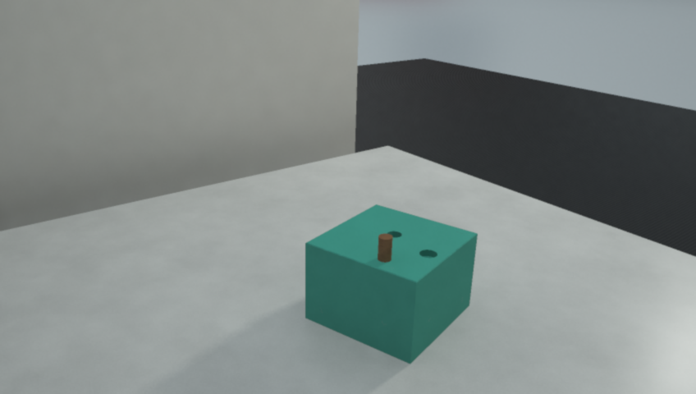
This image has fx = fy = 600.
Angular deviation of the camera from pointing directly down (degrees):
68
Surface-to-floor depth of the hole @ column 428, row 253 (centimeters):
0.4
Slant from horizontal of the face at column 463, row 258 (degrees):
90
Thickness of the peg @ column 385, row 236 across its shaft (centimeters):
0.8
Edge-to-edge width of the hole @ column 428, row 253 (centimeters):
1.1
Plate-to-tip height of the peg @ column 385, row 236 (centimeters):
1.4
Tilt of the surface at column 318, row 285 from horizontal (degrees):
90
